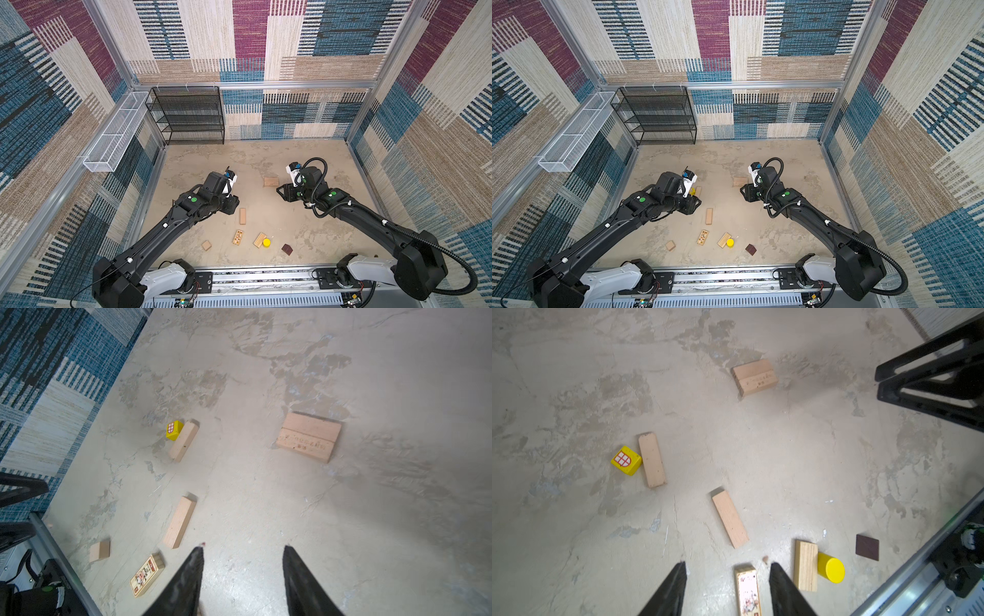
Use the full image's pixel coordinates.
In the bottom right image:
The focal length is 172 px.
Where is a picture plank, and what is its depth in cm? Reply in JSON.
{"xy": [747, 590], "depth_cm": 23.2}
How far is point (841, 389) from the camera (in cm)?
36.2
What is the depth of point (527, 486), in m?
0.23
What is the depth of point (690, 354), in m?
0.32
